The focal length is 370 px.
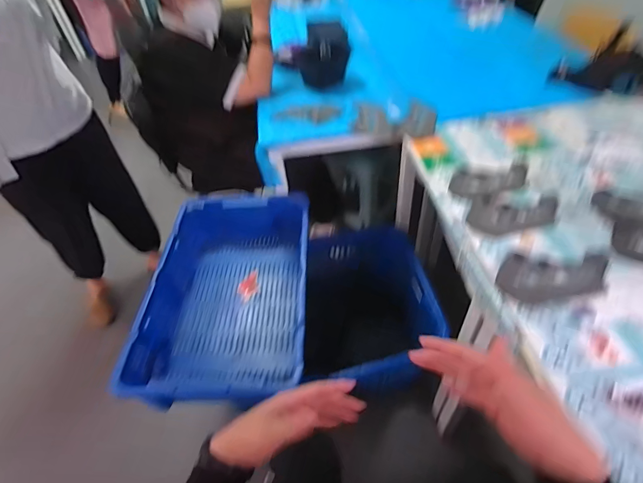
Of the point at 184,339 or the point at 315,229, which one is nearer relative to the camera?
the point at 184,339

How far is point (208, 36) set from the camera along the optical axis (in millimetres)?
1260

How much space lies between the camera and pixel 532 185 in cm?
87.7

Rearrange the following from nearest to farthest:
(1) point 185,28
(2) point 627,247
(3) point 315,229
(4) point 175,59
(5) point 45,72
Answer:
1. (2) point 627,247
2. (5) point 45,72
3. (1) point 185,28
4. (4) point 175,59
5. (3) point 315,229

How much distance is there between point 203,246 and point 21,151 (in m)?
0.575

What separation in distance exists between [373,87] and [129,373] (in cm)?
118.9

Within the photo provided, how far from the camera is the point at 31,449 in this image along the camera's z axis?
1546mm

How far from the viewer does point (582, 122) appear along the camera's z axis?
102.9 cm

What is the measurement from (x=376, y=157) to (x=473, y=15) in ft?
2.799

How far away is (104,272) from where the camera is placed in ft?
5.276

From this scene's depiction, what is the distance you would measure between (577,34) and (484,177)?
1.258 metres

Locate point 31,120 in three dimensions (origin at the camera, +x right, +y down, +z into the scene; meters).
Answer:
(-0.824, -0.344, 1.040)

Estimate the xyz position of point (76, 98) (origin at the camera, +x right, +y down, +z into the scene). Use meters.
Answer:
(-0.755, -0.440, 1.129)

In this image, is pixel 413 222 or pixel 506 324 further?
pixel 413 222

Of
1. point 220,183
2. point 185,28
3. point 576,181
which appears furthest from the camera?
point 220,183

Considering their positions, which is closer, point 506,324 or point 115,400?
point 506,324

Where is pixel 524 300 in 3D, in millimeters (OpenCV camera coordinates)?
(362, 105, 653)

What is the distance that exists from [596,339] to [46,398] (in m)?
2.021

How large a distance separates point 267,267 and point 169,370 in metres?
0.427

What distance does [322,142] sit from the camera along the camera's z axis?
1.135 m

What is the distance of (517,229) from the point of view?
780 millimetres

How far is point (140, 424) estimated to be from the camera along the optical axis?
1725 mm

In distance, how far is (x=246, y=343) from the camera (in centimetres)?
107.6
